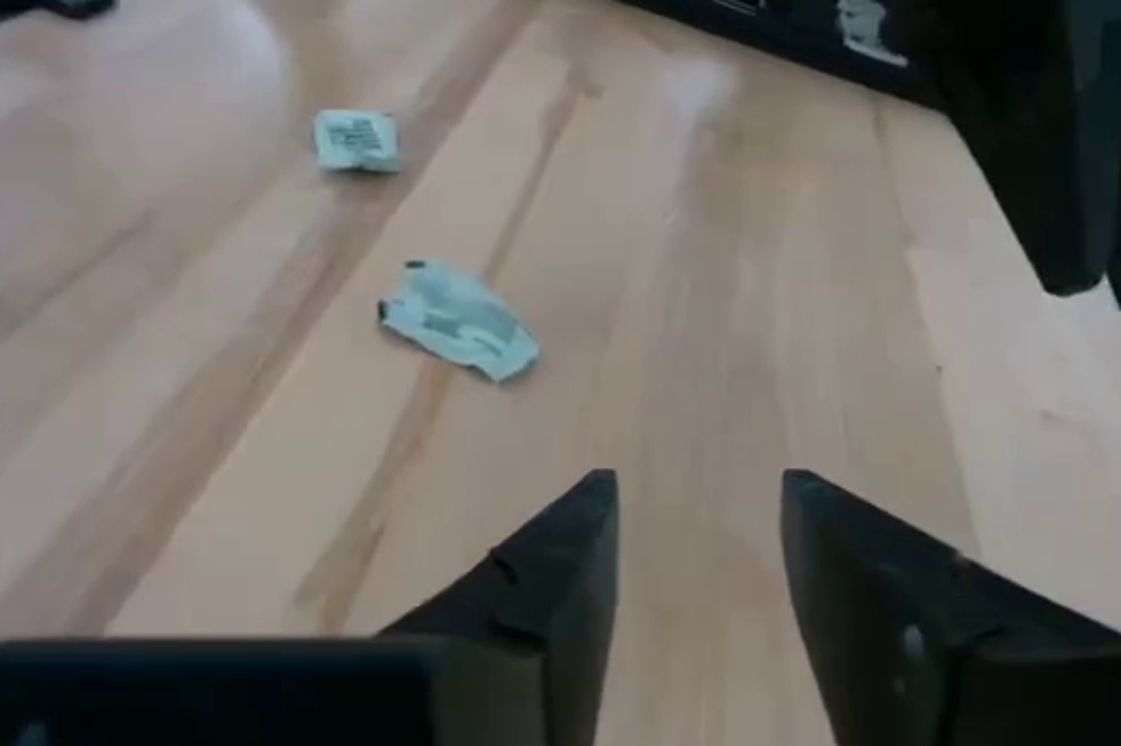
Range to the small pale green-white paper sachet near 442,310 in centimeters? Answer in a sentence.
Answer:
In camera coordinates, the small pale green-white paper sachet near 442,310 has a depth of 23.4 cm.
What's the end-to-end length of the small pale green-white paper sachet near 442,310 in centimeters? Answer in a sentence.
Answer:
In the real world, the longest dimension of the small pale green-white paper sachet near 442,310 is about 5.3 cm.
